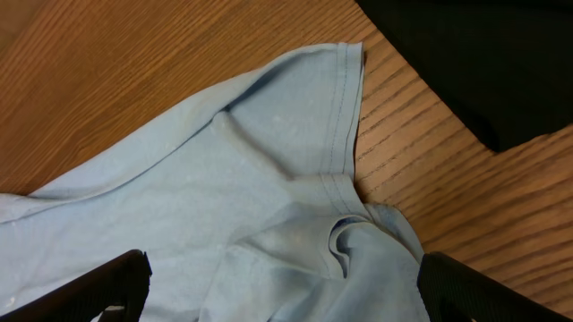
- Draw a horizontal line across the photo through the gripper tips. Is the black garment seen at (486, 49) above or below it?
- In the photo, the black garment seen at (486, 49) is above the gripper tips.
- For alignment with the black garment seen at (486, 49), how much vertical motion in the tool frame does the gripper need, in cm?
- Approximately 6.0 centimeters up.
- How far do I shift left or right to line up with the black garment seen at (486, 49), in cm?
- Roughly 11.4 centimeters to the right.
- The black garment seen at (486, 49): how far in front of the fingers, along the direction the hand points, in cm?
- Around 10.3 centimeters forward.
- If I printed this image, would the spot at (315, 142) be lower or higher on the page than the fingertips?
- The spot at (315, 142) is higher in the image.
